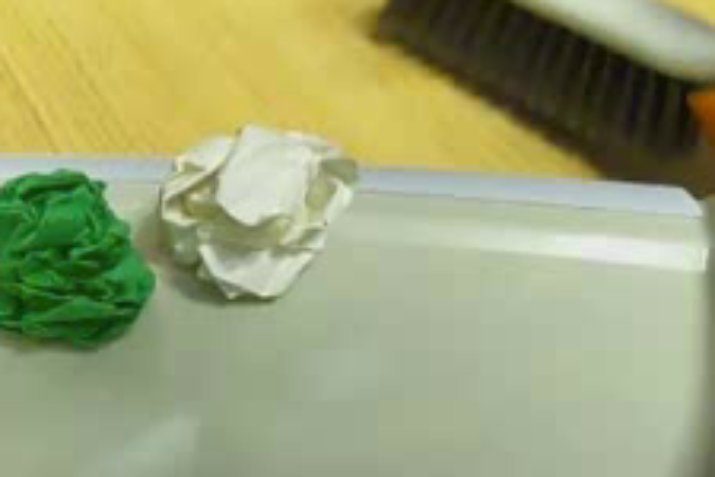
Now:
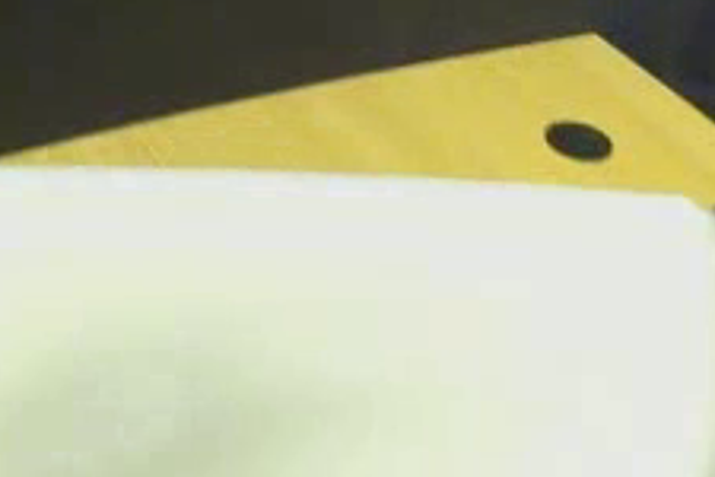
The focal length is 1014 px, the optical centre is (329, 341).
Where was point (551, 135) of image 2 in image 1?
out of view
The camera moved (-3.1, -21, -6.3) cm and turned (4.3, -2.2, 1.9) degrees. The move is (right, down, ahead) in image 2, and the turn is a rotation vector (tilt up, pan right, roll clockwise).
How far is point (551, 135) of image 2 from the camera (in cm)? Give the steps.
Match in image 1: out of view, so can't triangulate
Depth ≈ 69.8 cm
